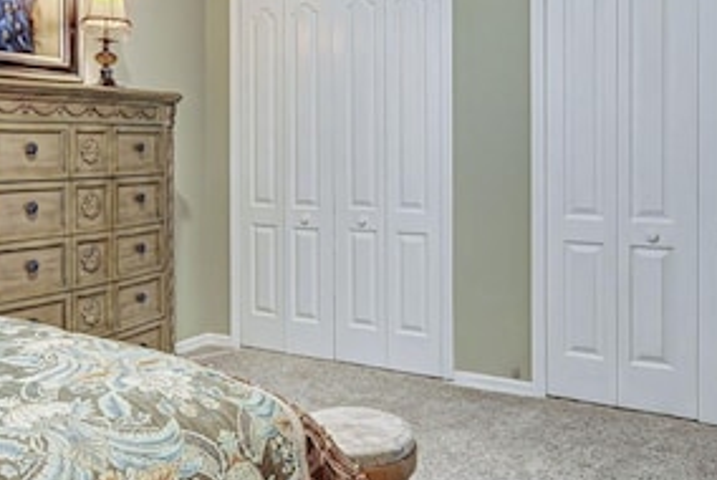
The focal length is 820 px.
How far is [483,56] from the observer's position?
13.0 ft

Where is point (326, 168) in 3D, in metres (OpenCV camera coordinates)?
(-0.18, -0.39, 4.42)

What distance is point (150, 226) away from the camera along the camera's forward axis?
11.5 feet

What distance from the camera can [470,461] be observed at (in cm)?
302

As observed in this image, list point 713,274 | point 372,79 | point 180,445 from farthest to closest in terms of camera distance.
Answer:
1. point 372,79
2. point 713,274
3. point 180,445

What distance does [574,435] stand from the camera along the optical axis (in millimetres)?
3334

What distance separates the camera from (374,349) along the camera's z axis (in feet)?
14.2

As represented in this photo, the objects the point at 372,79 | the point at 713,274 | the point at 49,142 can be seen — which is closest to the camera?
the point at 49,142

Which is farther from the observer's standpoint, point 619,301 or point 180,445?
point 619,301

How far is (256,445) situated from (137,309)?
2584mm

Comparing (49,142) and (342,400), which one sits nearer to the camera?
(49,142)

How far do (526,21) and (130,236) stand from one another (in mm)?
2041

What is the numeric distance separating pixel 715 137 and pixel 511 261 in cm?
100

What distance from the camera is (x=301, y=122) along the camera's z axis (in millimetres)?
4467

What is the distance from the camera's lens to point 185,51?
4.57 meters

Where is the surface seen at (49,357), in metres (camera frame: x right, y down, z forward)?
(-0.45, 0.17, 1.15)

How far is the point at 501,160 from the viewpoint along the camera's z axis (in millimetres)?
3934

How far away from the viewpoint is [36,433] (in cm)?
83

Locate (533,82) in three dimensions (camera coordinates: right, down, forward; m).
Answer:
(0.78, -0.72, 3.82)

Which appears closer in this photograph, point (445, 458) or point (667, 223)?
point (445, 458)

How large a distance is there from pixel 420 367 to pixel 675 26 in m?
1.94

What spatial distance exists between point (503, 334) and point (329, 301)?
98cm

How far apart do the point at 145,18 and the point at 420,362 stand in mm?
2307
